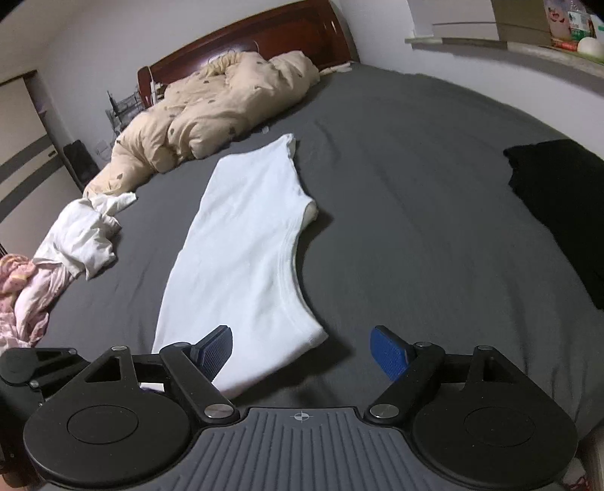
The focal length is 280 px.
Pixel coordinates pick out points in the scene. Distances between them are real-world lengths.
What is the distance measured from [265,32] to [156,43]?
2.724ft

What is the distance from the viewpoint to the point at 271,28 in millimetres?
1377

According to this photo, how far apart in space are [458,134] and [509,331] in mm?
353

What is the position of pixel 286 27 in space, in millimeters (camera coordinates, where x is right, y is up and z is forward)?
(-106, 1519, 1372)

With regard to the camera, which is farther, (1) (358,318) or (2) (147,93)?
(2) (147,93)

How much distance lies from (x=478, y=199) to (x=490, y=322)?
0.157 meters

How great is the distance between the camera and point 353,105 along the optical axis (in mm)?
669

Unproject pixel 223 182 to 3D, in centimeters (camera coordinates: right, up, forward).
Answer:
(-14.4, 14.3, 49.0)

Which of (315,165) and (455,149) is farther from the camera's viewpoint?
(315,165)

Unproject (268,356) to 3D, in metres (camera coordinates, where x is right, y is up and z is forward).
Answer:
(-0.025, -0.068, 0.196)

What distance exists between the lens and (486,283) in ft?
0.636

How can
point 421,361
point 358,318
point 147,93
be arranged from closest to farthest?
point 421,361 → point 358,318 → point 147,93

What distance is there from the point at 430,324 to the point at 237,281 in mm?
185

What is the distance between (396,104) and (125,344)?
70.1 centimetres

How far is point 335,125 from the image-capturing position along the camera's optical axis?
57.6 centimetres

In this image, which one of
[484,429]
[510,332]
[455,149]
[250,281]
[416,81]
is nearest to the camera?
[484,429]

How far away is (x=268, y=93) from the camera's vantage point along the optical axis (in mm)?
742

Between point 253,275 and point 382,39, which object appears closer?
point 253,275

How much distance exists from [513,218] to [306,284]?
0.223m

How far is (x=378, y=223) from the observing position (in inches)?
11.50

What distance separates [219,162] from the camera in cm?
57.8

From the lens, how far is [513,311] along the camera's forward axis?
166mm

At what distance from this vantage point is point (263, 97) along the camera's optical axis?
0.736 m
